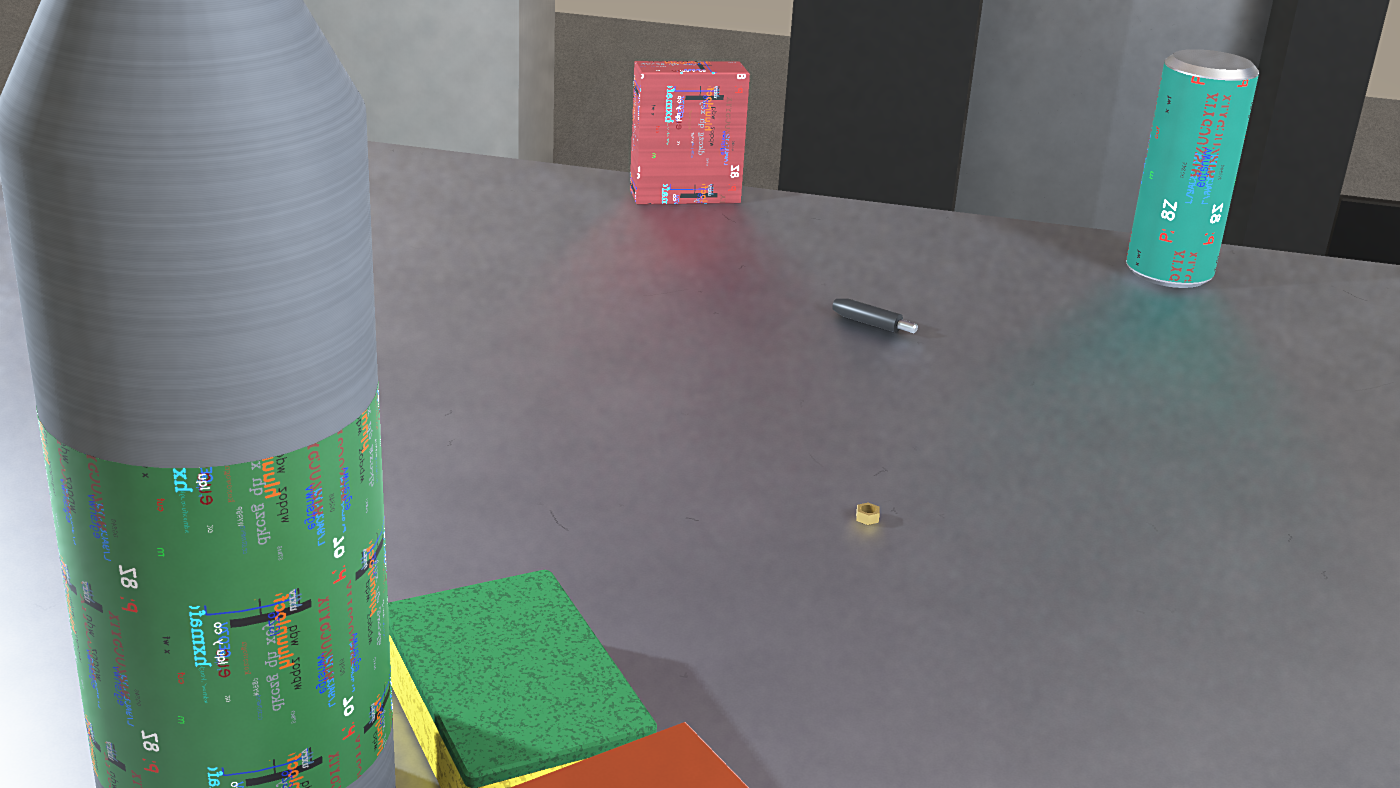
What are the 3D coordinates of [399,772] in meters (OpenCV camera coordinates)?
(-0.100, 0.126, 0.514)

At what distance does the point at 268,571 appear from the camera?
40.0cm

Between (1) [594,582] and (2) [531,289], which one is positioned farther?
(2) [531,289]

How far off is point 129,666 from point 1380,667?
45.6cm

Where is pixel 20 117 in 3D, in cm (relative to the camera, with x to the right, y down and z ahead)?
(-15.5, -6.3, 35.3)

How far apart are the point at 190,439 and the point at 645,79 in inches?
25.28

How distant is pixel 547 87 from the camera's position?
372.9 centimetres

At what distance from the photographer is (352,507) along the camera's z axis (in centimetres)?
41.5

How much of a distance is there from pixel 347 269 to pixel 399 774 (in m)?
0.202

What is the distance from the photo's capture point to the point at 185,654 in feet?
1.326

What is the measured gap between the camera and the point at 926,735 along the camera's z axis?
54.6 cm

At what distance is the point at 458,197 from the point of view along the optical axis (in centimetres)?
100.8

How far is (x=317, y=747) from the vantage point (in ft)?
1.422

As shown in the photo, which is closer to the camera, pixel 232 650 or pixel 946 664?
pixel 232 650

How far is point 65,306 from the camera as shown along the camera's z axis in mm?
365

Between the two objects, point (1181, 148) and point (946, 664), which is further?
point (1181, 148)

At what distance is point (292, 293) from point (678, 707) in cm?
24.3
